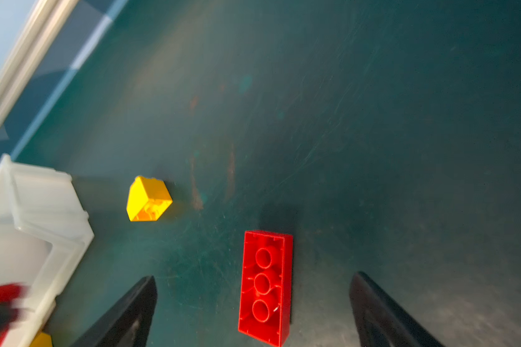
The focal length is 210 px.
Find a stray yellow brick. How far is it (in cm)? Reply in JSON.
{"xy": [148, 200], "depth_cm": 20.8}
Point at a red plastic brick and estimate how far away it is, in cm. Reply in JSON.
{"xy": [265, 299], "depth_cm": 14.7}
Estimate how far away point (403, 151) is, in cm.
14.0
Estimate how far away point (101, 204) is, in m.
0.294
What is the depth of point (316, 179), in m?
0.163
